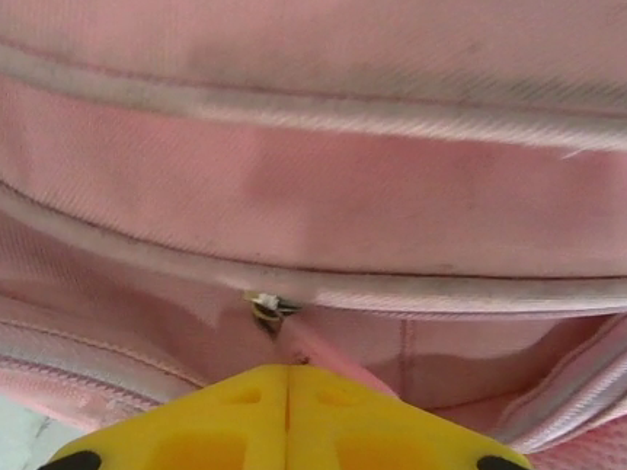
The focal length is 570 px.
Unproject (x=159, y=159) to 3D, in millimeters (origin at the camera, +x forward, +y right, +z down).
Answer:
(84, -23, -11)

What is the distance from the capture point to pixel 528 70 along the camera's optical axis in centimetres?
7.9

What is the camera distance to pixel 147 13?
0.07m

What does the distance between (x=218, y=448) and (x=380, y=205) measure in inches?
1.67

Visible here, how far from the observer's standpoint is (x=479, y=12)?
3.08 inches

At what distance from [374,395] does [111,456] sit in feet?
0.12

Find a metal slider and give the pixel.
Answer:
(269, 306)

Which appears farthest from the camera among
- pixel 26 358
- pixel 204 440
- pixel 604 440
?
pixel 604 440

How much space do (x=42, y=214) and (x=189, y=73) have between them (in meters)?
0.03

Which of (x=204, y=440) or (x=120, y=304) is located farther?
(x=120, y=304)

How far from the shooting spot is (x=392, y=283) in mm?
91

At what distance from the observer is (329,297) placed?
90mm

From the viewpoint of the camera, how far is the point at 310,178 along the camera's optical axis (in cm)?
8.7

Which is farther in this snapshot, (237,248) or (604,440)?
(604,440)

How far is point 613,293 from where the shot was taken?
9.5cm

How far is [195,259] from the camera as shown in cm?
8.9

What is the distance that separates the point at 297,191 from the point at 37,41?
0.04 metres

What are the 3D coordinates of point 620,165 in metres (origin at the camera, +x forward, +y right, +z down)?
(0.092, 0.049, -0.011)
